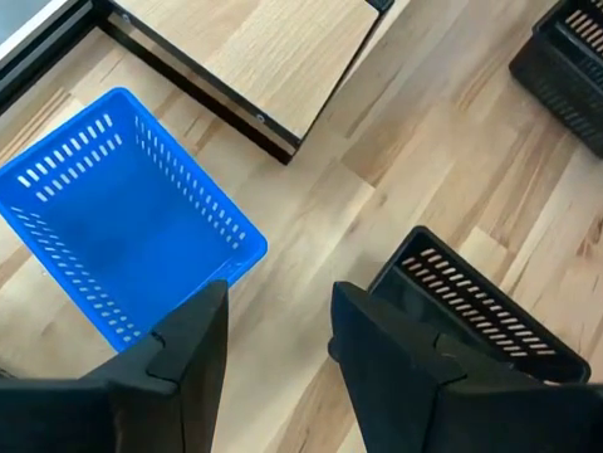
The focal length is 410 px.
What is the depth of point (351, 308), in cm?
9.0
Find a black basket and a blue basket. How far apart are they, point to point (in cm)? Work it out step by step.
Black basket: at (581, 63), depth ~ 34.3 cm
Blue basket: at (135, 230), depth ~ 31.5 cm
Difference in the image plane ~ 39.8 cm
Depth difference = 34.3 - 31.5 = 2.8 cm
Total distance = sqrt(difference in the image plane**2 + depth difference**2) = sqrt(39.8**2 + 2.8**2) = 39.9 cm
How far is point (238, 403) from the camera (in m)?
0.300
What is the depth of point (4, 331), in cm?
29.1
